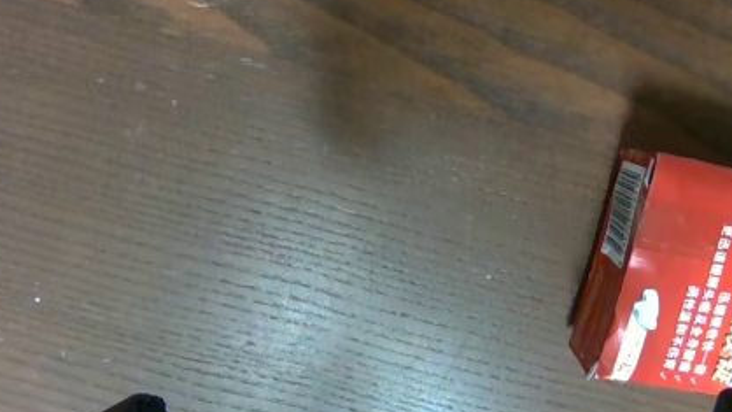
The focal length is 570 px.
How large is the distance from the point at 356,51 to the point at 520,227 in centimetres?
8.0

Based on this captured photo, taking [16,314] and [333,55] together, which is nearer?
[333,55]

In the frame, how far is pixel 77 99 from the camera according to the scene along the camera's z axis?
195 millimetres

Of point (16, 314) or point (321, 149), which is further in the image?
point (16, 314)

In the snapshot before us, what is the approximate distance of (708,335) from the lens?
0.157 meters

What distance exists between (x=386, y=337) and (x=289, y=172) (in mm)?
67

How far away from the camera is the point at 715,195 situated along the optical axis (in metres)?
0.150

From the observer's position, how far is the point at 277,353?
208 millimetres

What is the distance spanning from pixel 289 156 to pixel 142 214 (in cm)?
5.5

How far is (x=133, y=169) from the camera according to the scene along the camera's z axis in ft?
0.651

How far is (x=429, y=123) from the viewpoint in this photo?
186mm

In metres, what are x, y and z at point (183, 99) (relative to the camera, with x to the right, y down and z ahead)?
(-0.059, -0.035, 0.192)

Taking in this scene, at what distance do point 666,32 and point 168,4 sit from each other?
0.158 metres

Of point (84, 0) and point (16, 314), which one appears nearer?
point (84, 0)

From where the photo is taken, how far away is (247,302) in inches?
8.07

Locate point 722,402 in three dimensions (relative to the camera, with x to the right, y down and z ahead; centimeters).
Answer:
(5.7, 3.2, 8.5)

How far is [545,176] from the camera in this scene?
0.611ft

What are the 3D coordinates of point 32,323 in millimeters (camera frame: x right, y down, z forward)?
(-118, 42, 214)

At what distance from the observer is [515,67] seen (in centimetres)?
18.0

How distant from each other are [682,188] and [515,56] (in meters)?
0.065

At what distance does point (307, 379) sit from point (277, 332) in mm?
21
